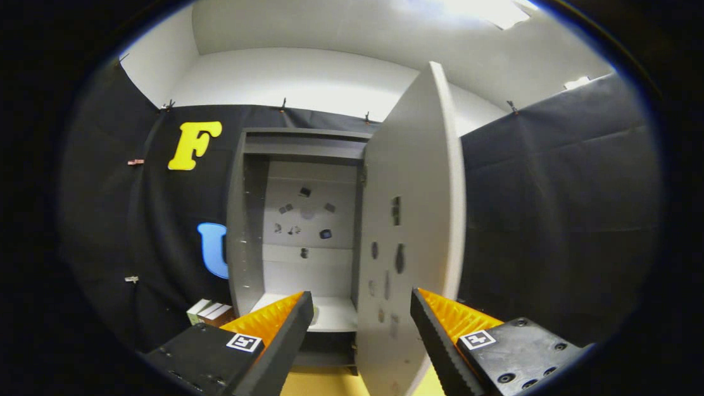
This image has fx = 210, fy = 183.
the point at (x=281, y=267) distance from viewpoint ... 29 in.
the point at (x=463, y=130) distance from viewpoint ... 58 in.
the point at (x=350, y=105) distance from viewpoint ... 50 in.
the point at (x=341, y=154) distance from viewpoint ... 22 in.
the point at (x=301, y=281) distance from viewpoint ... 29 in.
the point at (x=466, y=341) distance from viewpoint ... 2 in.
